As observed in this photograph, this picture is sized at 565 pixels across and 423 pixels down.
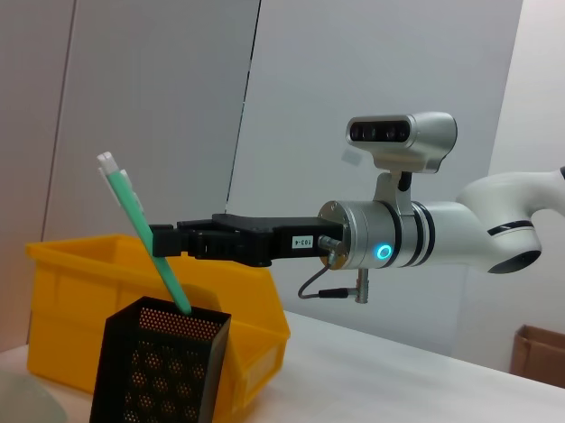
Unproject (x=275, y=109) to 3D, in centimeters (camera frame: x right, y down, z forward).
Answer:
(-1.1, -17.1, 91.9)

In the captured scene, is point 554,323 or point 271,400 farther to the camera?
point 554,323

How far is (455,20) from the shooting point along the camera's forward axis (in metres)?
0.833

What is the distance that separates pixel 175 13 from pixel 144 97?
12.1cm

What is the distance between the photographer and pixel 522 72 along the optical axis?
8.213 feet

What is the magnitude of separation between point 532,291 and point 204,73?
2293 millimetres

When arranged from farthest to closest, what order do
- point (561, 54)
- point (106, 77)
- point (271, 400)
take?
1. point (561, 54)
2. point (106, 77)
3. point (271, 400)

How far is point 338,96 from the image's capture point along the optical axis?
88.6cm

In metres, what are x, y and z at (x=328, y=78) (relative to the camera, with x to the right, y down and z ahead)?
(0.075, -0.215, 0.891)

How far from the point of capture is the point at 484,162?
0.823 metres

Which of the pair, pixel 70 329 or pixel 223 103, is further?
pixel 223 103

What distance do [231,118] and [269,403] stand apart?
0.508 meters

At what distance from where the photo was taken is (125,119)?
2.147ft

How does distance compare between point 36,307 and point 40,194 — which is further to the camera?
point 40,194

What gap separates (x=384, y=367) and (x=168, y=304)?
1.224 ft

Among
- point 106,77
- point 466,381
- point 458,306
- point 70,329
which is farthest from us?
point 458,306

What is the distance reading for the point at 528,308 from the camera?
2.620 metres

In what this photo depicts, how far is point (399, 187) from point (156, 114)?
372mm

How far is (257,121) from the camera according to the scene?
0.928 m

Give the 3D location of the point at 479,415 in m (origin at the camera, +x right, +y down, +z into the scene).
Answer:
(0.213, 0.221, 0.601)

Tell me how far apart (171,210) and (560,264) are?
2311mm

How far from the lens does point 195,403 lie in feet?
1.169

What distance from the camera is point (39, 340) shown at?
494mm
